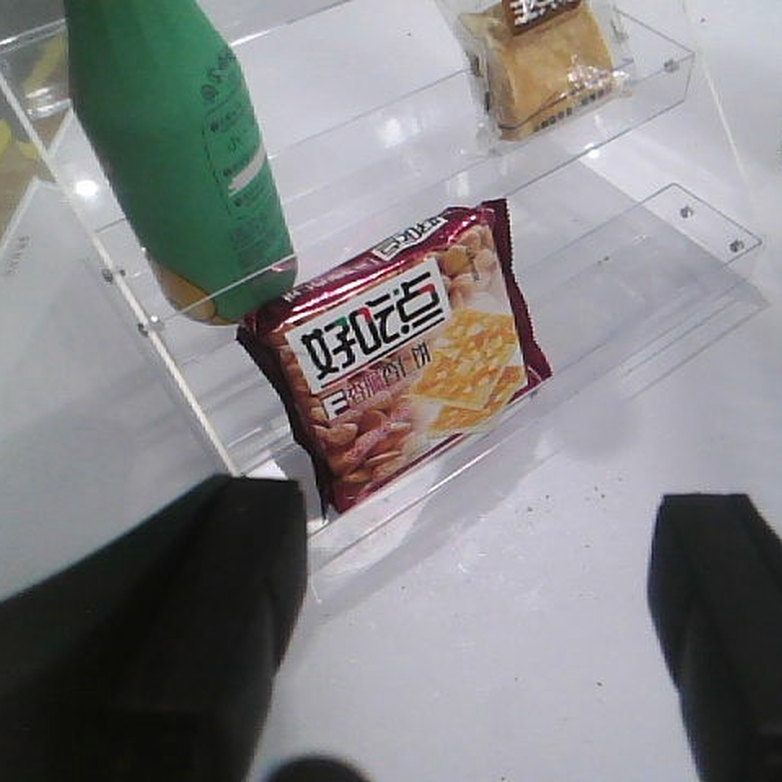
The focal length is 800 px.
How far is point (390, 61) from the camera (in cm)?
72.0
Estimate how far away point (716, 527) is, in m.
0.102
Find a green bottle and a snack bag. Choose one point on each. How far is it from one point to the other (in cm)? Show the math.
Green bottle: at (160, 98), depth ≈ 29.8 cm
Snack bag: at (396, 354), depth ≈ 38.4 cm
Difference across the image ≈ 12.2 cm
Depth difference = 38.4 − 29.8 = 8.6 cm
Total distance = √(difference across the image² + depth difference²) = √(12.2² + 8.6²) = 14.9 cm
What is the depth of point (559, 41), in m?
0.430
